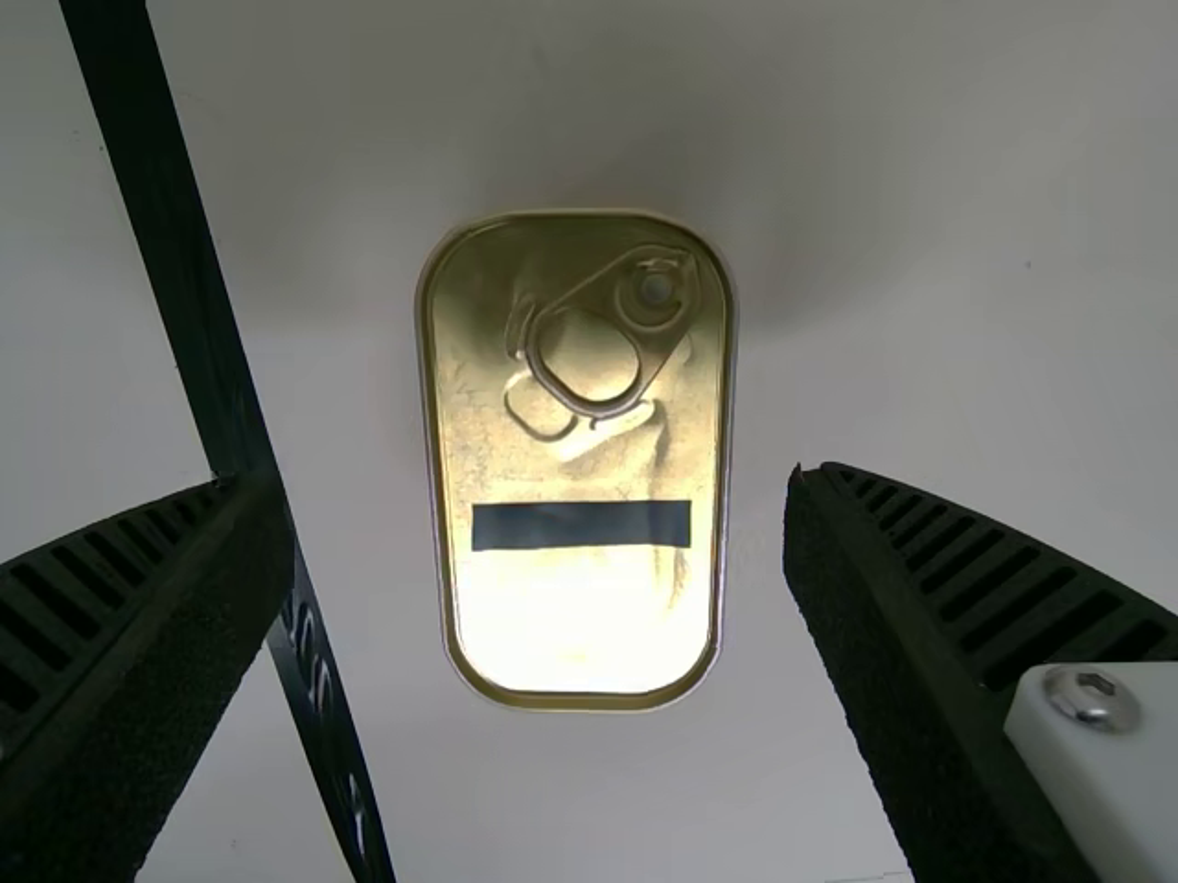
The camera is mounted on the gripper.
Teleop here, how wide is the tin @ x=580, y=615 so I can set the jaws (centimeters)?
5.8 cm
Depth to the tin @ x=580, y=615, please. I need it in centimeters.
14.8 cm
